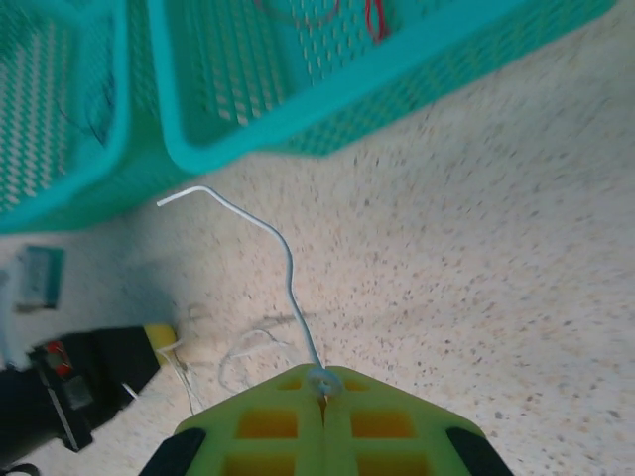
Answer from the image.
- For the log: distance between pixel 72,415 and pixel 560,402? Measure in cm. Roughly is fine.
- Pixel 560,402 lies at a distance from pixel 72,415 of about 27 cm.
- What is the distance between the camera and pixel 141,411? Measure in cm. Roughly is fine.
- Pixel 141,411 sits 33 cm from the camera.
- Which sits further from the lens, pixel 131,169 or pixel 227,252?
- Between pixel 227,252 and pixel 131,169, the one lying at greater depth is pixel 227,252.
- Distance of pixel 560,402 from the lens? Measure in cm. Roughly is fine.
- By my estimate, pixel 560,402 is 19 cm from the camera.
